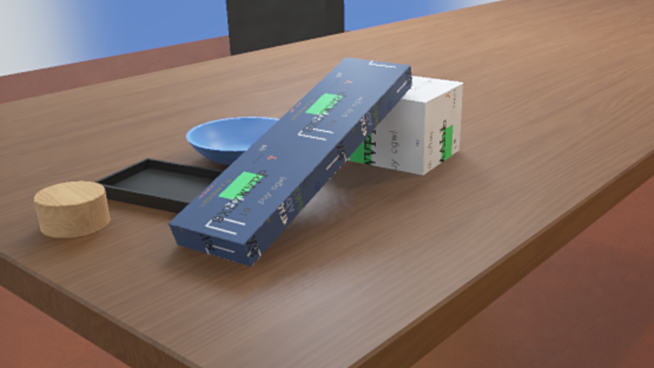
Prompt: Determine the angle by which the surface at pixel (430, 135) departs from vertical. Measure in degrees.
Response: 0

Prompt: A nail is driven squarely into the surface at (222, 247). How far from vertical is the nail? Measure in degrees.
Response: 73

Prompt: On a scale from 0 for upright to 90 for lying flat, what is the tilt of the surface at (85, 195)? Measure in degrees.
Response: 88

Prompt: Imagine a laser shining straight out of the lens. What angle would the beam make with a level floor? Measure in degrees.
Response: 21

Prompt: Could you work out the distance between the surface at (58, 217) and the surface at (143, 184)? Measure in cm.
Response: 10.0

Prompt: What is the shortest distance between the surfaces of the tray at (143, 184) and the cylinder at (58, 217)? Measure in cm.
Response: 2.3

